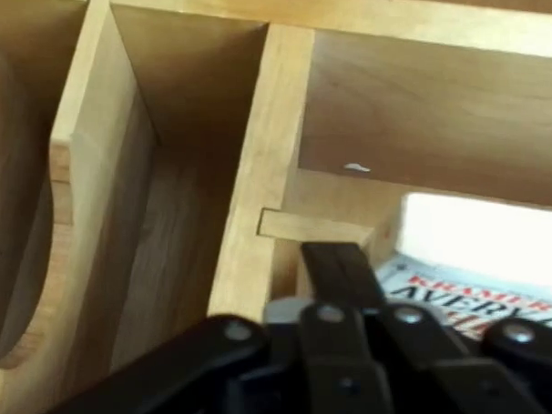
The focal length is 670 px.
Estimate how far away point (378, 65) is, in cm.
26.3
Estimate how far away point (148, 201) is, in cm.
38.1
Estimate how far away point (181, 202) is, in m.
0.380
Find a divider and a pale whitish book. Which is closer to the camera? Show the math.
Divider: pixel (267, 166), depth ≈ 23.2 cm
Pale whitish book: pixel (494, 259), depth ≈ 16.4 cm
Compare the depths: 16.4 < 23.2
Closer to the camera: pale whitish book
